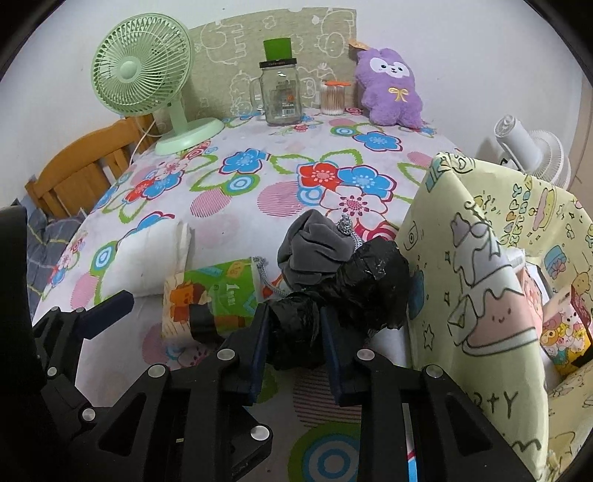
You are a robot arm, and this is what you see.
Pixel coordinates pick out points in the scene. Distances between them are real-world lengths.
> Checking: how far is point (196, 379) from point (400, 390)?
6.8 cm
> Looking at this photo, is point (477, 267) farther from the camera than point (214, 256)?
No
> Depth order question: does point (400, 390) come after point (397, 173) going away from the camera?
No
> How far back from the lens is point (196, 379)?
6.2 cm
> Checking: how far is point (431, 297) from my camera right now?
9.6 cm
> How far off is point (257, 330) from whoever took this picture?
9.4 cm
